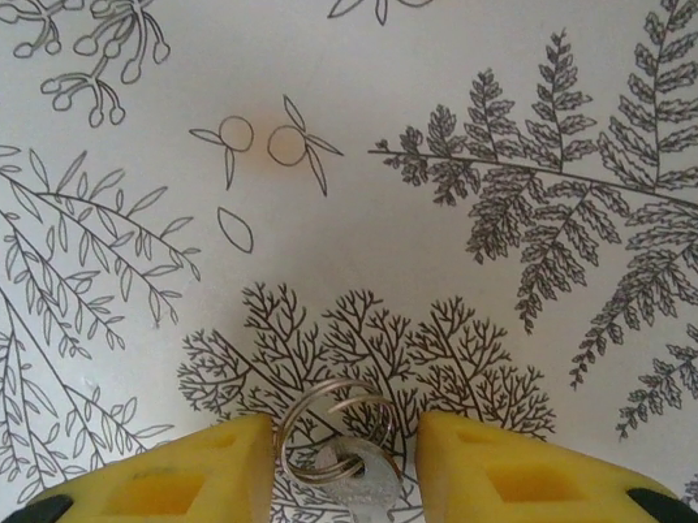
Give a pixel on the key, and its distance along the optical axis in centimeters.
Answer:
[367, 495], 9.9 centimeters

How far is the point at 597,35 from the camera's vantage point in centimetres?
7.6

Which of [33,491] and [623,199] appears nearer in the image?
[623,199]

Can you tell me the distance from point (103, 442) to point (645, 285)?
0.106 metres

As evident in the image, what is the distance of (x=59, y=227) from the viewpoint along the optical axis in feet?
0.309

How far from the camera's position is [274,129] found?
0.279 feet

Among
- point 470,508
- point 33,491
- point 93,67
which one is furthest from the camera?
point 33,491

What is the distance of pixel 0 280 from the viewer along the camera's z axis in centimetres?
9.8

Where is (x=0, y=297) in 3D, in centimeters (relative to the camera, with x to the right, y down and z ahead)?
(-6.9, 0.7, 9.9)

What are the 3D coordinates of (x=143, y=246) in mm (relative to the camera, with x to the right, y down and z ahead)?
(-38, -3, 93)

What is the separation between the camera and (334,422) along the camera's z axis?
0.316 ft

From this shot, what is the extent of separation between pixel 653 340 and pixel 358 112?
0.204 ft

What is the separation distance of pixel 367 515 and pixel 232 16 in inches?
3.72

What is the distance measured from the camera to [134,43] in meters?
0.085

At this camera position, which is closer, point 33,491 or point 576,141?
point 576,141

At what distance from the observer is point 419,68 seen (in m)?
0.080

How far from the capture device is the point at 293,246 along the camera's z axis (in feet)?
0.293

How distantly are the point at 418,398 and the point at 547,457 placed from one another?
0.084ft
